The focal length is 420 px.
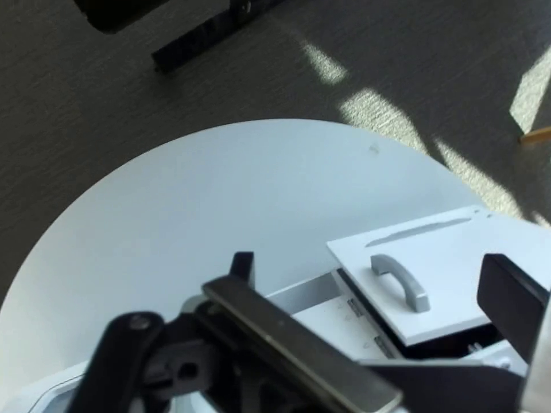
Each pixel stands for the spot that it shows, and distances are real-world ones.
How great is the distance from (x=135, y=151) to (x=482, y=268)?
4.155 feet

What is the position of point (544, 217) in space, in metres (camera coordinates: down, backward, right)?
(0.038, -1.491, 0.971)

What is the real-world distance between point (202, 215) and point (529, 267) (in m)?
0.44

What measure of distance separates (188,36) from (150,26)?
0.12 m

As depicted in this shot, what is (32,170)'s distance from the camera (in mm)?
1286

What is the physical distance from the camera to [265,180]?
2.145 feet

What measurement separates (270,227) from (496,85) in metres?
1.12

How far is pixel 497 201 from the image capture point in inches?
57.42

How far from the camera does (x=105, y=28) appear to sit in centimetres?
48.2

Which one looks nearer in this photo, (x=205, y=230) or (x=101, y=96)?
(x=205, y=230)

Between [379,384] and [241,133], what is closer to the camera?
[379,384]

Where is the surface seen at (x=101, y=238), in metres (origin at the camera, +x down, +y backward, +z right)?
(0.048, -0.646, -0.262)

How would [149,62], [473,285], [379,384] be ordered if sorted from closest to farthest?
[379,384] < [473,285] < [149,62]

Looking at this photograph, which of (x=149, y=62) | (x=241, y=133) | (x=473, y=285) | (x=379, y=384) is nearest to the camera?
(x=379, y=384)

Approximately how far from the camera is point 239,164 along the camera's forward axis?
64.7 cm

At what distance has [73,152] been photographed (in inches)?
50.67

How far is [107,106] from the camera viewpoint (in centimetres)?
127.2

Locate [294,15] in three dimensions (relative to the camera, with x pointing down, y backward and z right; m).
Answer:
(-0.581, -1.284, 0.057)

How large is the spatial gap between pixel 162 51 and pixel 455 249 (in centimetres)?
104.4

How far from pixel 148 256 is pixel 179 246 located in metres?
0.05

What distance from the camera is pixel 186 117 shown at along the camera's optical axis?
4.268 feet

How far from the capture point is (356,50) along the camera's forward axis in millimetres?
1318

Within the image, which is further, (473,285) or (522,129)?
(522,129)
